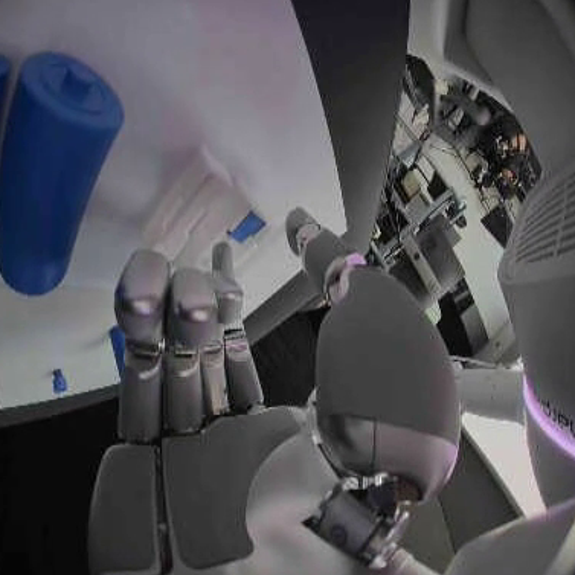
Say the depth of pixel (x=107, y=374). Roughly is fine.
8 in
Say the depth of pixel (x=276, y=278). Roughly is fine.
12 in
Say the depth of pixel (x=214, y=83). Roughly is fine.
3 in
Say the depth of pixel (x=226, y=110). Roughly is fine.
3 in
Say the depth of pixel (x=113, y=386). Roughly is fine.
10 in
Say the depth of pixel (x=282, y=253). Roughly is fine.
10 in
